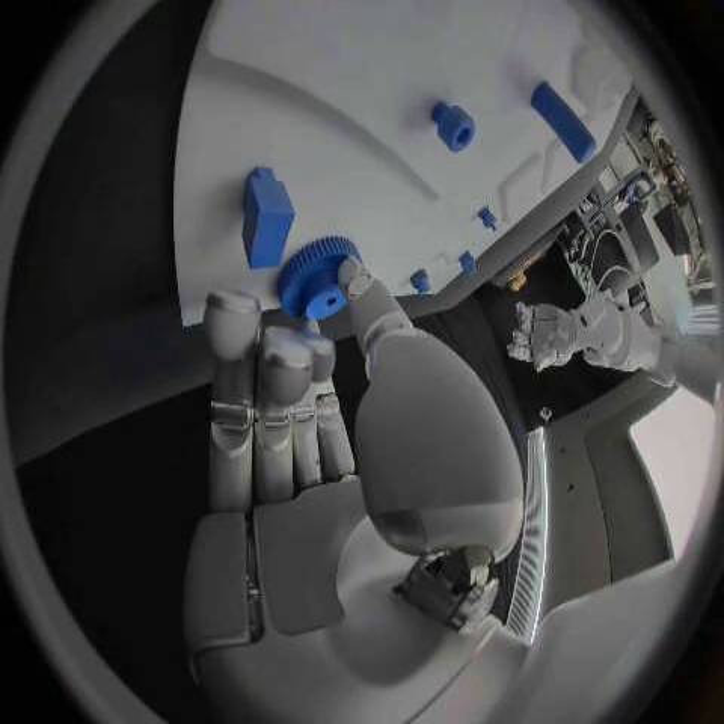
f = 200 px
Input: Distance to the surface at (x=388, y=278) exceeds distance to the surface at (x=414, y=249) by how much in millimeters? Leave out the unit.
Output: 30
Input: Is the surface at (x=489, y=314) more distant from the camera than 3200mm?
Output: No
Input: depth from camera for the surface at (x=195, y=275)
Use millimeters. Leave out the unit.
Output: 82
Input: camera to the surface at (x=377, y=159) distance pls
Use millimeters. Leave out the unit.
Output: 78
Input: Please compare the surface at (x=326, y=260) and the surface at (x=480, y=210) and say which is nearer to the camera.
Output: surface at (x=326, y=260)
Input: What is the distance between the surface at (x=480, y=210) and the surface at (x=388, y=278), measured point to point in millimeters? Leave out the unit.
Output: 115
